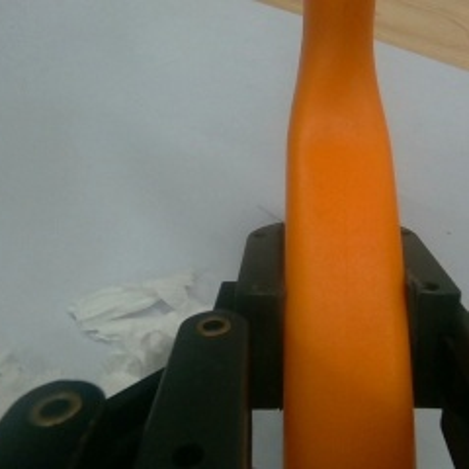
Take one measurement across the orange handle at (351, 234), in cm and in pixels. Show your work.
Actual size ≈ 2.3 cm
Endpoints: (286, 234), (399, 234)
Size in pixels = 399 - 286 = 113 px
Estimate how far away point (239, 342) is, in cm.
6.7
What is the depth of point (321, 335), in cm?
7.6
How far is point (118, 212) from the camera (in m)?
0.195
